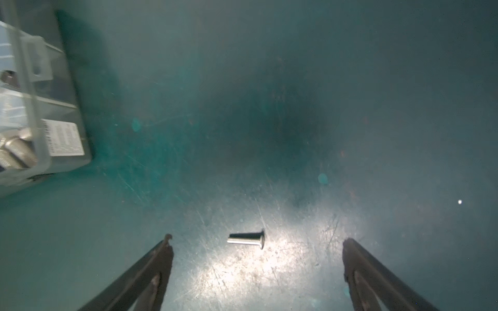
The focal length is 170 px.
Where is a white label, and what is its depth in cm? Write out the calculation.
Pixel: (63, 137)
Edge pixels: (60, 121), (67, 155)
Size in the image = sqrt((67 - 60)^2 + (155 - 121)^2) = 35 px
True size ≈ 3.5 cm
Distance from the camera = focal length * true size / size in the image = 170 * 3.5 / 35 = 17.0 cm
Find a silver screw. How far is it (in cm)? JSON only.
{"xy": [236, 240], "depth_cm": 18.2}
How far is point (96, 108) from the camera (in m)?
0.210
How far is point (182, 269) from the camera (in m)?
0.191
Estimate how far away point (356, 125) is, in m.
0.170
